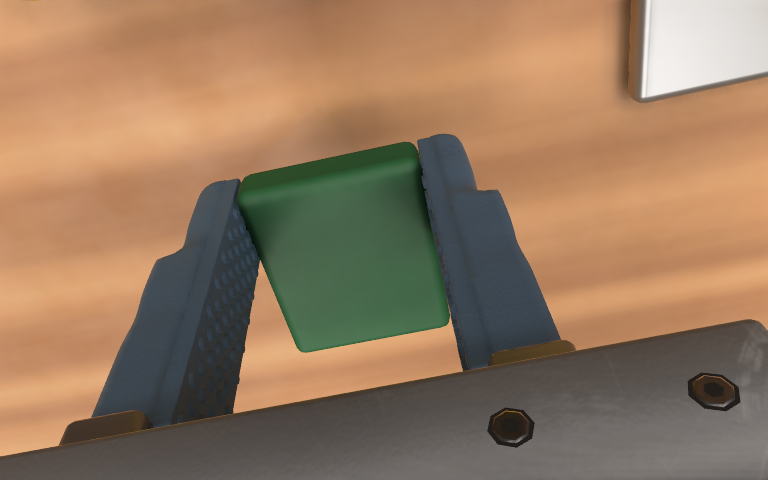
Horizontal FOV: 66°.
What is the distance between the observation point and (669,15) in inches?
6.77

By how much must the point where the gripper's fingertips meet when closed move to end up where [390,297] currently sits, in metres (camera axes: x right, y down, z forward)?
(0.014, 0.028, 0.005)

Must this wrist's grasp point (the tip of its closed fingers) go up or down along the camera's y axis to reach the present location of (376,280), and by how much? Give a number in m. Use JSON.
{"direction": "down", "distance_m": 0.023}

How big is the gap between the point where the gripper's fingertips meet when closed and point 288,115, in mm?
53

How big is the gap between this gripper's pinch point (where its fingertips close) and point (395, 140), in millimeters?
55

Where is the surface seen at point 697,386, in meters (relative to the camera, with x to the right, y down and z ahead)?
(0.032, 0.015, 0.061)

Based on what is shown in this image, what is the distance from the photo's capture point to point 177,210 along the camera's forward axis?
212 millimetres

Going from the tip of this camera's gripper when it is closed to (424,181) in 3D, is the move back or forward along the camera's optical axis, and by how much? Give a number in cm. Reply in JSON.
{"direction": "back", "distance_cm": 2.1}

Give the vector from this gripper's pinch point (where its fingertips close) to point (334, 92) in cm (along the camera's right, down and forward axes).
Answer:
(-0.4, -3.5, 3.7)

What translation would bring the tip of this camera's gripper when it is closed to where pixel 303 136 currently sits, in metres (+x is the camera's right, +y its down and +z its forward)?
(-0.015, -0.022, 0.045)

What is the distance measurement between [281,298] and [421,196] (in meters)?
0.05

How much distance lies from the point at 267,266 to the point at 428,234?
4.2 cm

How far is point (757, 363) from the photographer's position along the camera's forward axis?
62mm

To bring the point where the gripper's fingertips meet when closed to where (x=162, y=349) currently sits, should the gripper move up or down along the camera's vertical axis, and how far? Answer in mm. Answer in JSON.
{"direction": "down", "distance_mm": 31}

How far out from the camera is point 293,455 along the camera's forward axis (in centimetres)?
6.5

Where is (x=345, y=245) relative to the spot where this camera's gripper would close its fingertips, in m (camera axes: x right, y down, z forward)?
(0.003, 0.014, -0.006)

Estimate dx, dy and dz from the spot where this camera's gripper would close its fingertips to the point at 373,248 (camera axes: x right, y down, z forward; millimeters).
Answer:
(10, 15, -5)

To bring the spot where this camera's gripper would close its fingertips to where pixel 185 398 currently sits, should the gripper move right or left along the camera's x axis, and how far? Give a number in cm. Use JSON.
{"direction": "left", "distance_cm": 2.0}

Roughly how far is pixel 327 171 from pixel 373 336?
2.04 inches

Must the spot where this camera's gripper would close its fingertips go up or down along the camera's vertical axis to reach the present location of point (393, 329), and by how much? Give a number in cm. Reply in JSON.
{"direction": "down", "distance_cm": 3.8}
